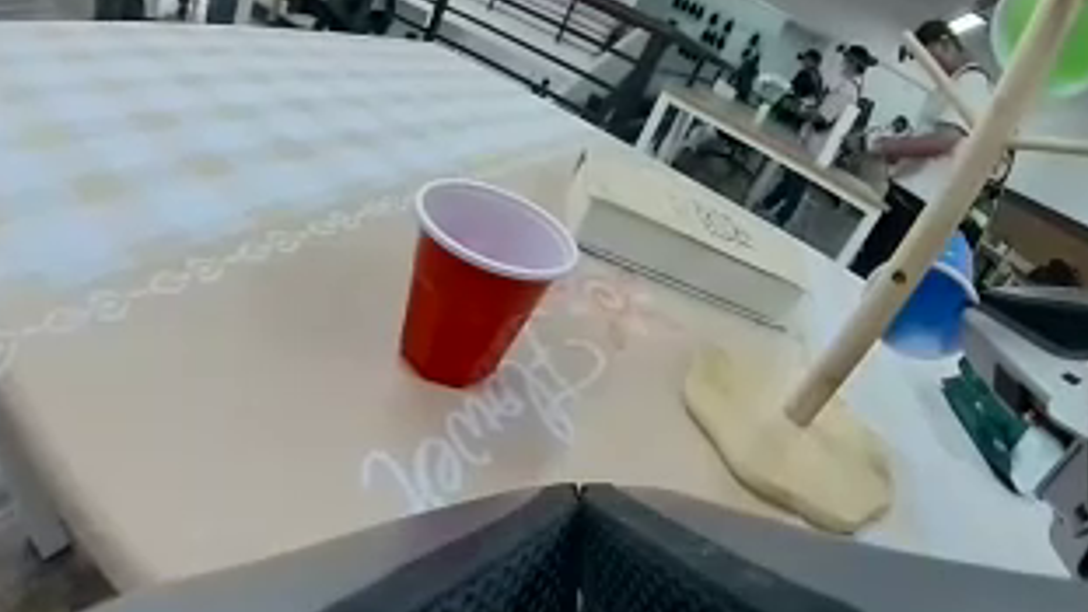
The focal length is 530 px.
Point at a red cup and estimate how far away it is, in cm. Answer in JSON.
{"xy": [477, 278], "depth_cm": 20.0}
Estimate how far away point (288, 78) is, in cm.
48.0
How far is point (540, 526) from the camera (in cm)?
9.1
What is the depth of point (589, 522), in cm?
9.7
